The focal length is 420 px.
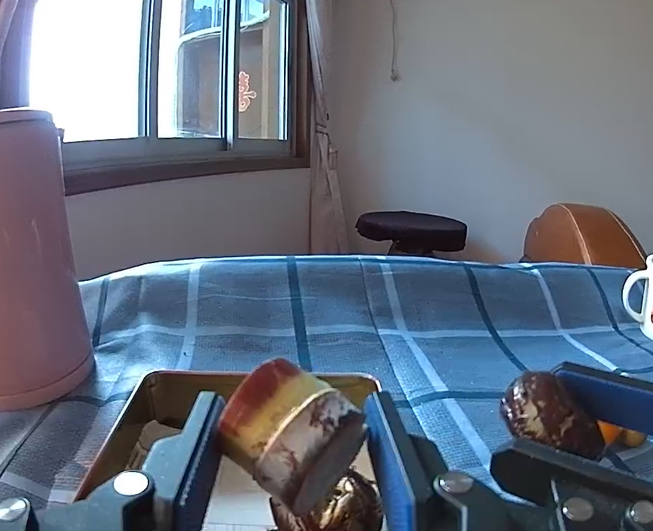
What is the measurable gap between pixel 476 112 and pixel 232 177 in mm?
1527

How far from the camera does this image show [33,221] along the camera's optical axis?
10.36 inches

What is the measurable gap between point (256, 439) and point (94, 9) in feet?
4.848

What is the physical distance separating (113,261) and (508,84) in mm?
2306

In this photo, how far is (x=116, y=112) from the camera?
123.6cm

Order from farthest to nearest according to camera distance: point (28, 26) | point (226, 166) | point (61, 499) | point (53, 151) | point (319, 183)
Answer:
point (319, 183) → point (226, 166) → point (28, 26) → point (53, 151) → point (61, 499)

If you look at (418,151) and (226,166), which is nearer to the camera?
(226,166)

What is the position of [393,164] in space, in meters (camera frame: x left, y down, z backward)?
(-0.424, -0.640, -2.570)

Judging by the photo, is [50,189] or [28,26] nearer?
[50,189]

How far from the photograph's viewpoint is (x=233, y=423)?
0.097 metres

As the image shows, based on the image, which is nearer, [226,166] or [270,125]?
[226,166]

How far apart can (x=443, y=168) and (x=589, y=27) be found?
4.569 feet

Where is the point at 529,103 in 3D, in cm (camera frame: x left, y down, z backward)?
(-122.8, -98.2, -217.7)

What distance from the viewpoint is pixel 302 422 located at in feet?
0.307

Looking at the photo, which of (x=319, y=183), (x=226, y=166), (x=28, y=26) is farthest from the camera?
(x=319, y=183)

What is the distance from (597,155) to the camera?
2.085 meters

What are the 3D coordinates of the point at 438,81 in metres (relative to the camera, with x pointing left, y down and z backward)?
(-0.700, -1.136, -2.342)

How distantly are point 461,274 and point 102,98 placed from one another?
125.9cm

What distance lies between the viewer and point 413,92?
2.419 meters

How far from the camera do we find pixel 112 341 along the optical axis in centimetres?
36.1

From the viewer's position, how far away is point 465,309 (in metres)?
0.442

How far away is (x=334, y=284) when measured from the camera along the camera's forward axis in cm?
44.0

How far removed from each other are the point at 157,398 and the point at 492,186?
2.482m
